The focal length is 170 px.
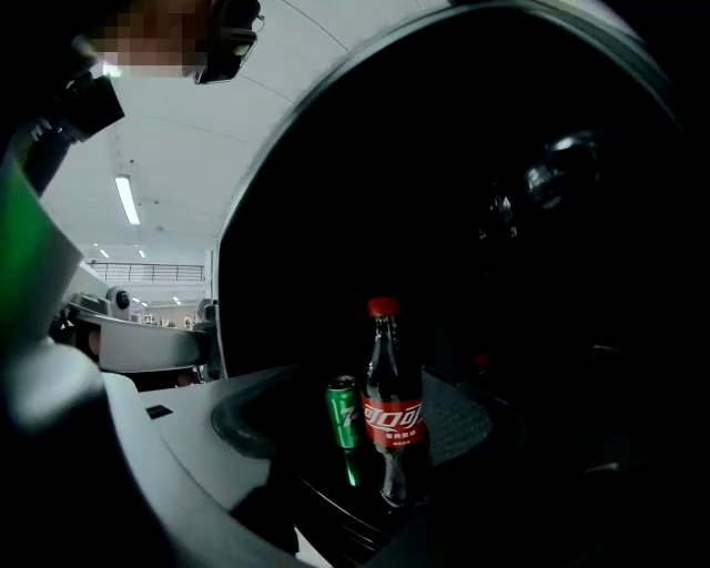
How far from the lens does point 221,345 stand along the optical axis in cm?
16.4

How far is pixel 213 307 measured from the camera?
43.13 inches

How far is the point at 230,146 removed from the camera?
133.9cm

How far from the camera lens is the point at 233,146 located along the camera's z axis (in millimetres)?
1357

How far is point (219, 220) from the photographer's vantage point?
2.517m

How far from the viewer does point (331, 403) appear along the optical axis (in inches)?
8.71

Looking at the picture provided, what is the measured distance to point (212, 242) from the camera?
297.6 centimetres

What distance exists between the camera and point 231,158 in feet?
4.884

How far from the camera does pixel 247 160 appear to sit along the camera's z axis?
162.1 cm
